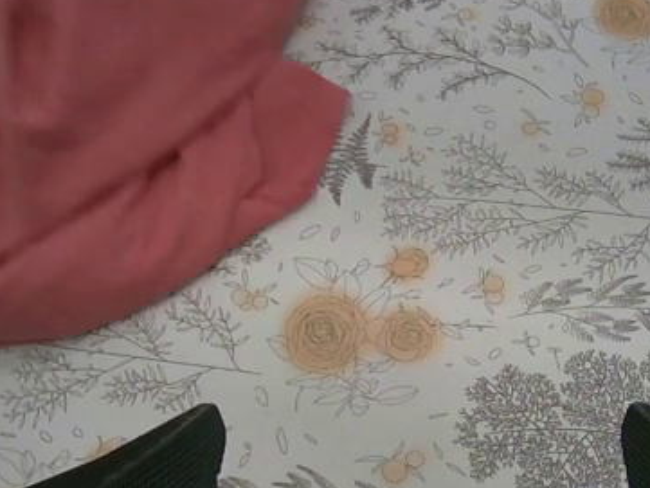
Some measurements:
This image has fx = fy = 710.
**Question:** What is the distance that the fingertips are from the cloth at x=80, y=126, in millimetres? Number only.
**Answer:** 287

